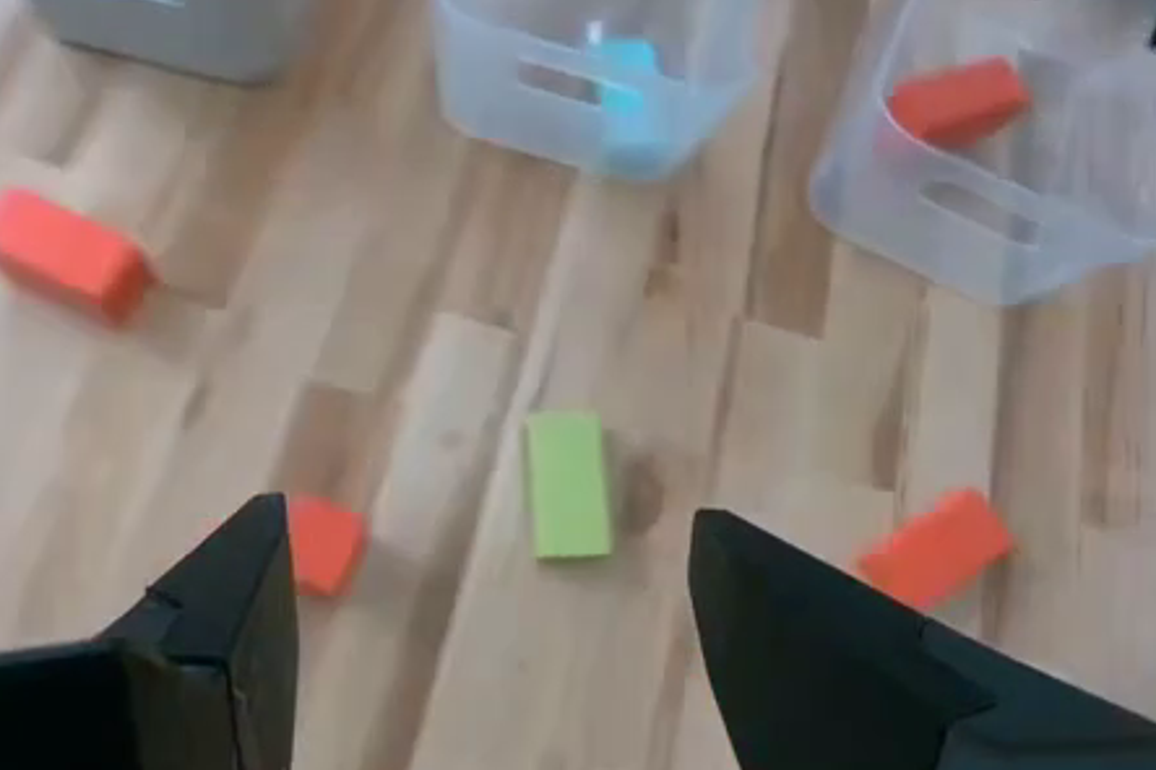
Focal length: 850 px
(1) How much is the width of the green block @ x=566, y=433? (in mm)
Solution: Around 31 mm.
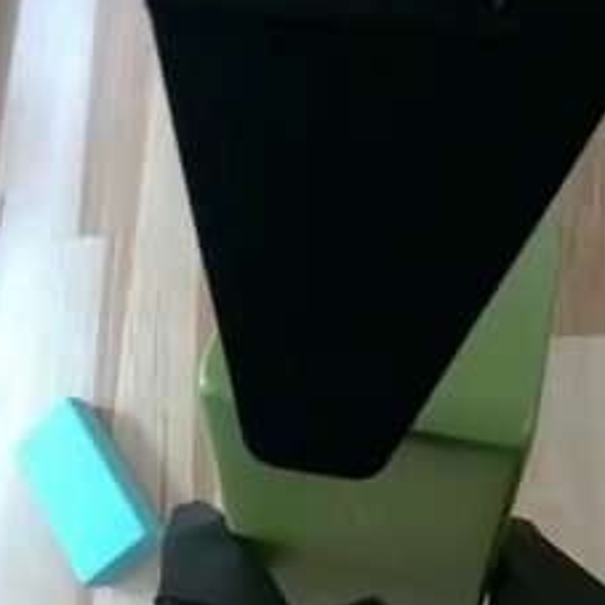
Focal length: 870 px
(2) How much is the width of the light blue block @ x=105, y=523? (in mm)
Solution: Around 33 mm.
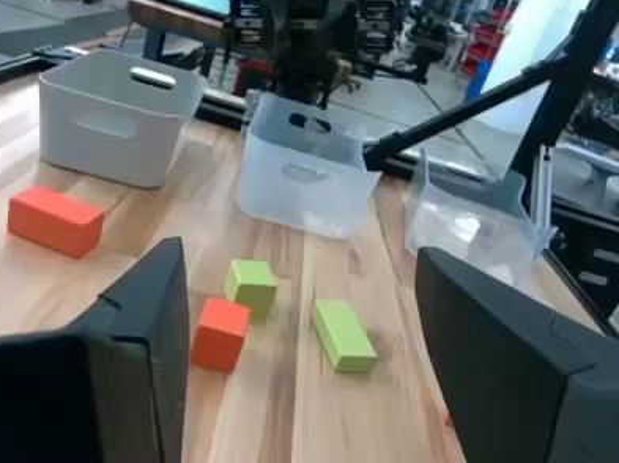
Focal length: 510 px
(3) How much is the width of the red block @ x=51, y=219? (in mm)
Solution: Around 38 mm.
